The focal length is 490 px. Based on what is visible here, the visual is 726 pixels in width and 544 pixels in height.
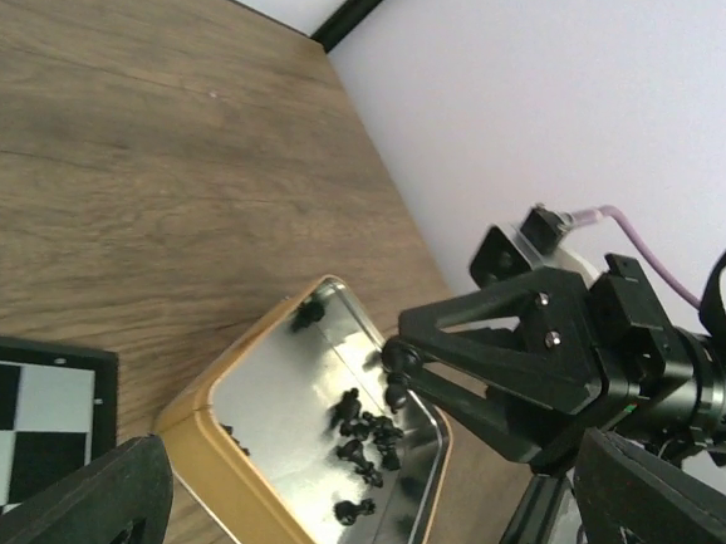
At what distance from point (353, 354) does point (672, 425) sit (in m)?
0.273

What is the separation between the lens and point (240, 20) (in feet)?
2.014

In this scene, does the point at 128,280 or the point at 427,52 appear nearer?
the point at 128,280

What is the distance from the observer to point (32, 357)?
0.797ft

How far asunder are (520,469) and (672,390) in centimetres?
48.8

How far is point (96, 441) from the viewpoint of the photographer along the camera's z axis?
0.808 ft

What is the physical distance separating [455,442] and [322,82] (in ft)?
1.697

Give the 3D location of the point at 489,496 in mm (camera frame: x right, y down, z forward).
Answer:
(138, 246, 528)

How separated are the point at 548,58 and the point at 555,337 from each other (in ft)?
1.939

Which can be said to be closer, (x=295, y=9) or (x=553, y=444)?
(x=553, y=444)

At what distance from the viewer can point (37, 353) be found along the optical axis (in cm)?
24.5

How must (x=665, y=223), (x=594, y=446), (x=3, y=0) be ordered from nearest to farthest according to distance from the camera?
(x=594, y=446)
(x=3, y=0)
(x=665, y=223)

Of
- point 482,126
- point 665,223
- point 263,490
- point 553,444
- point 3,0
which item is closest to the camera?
point 553,444

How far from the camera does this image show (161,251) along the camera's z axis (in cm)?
35.5

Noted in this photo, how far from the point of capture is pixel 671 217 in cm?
61.0

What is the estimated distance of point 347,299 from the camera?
1.362ft

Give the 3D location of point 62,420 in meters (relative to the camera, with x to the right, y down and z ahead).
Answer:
(-0.147, 0.073, 0.239)

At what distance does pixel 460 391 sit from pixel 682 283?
53.4 centimetres

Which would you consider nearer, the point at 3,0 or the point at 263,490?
the point at 263,490

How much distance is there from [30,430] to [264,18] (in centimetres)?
61.3

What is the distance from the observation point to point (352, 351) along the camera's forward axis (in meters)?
0.440

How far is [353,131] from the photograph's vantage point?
2.348 ft

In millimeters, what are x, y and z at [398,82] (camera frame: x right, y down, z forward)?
(56, -297, 776)
